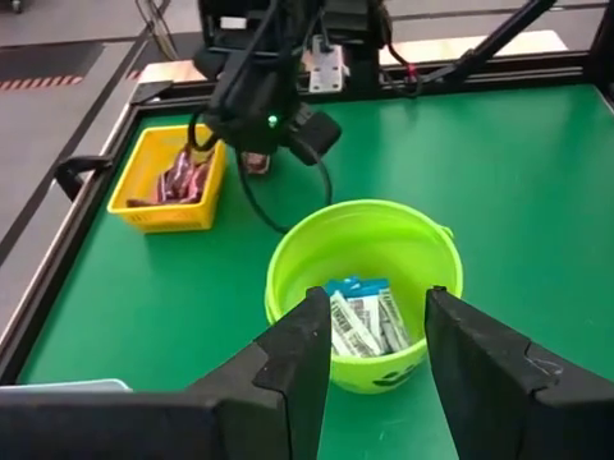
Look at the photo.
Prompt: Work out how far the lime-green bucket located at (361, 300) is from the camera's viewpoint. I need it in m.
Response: 0.378 meters

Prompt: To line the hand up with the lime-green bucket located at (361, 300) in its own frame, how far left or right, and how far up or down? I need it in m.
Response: right 0.007 meters; down 0.131 meters

